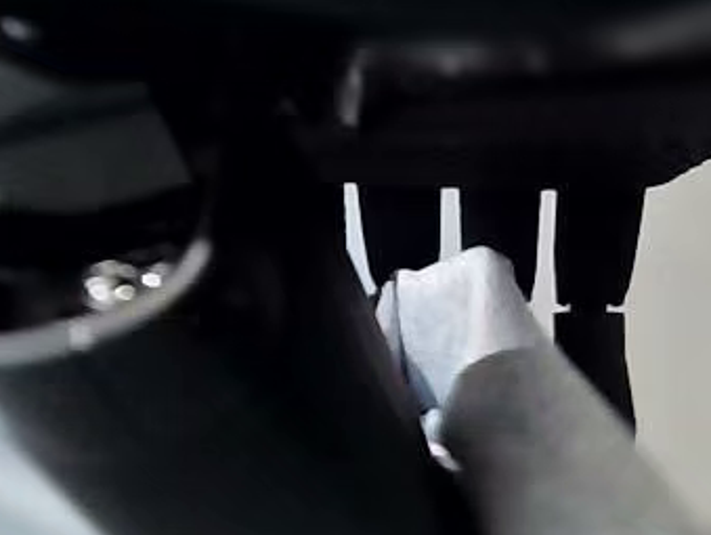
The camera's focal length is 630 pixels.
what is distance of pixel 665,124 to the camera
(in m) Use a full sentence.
The camera depth at pixel 665,124 is 0.060 meters.
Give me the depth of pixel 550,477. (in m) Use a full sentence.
The distance from the camera to pixel 550,477 comes out to 0.076 meters.
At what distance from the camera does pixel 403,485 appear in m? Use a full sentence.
The camera depth at pixel 403,485 is 0.069 meters.
